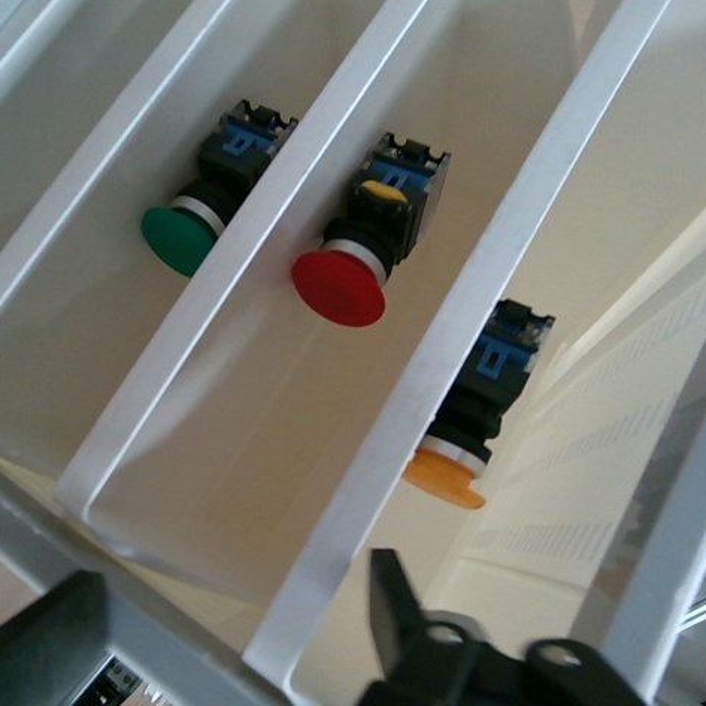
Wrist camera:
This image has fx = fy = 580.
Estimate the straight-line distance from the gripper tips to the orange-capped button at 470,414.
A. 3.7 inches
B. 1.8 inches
A
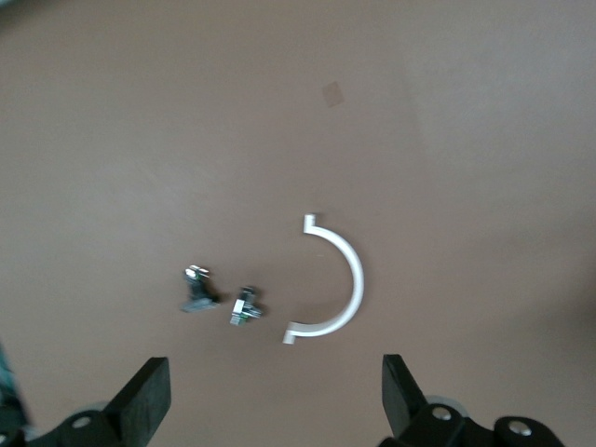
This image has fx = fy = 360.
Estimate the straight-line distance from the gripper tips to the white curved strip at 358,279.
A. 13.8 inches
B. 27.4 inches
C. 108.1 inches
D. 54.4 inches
A
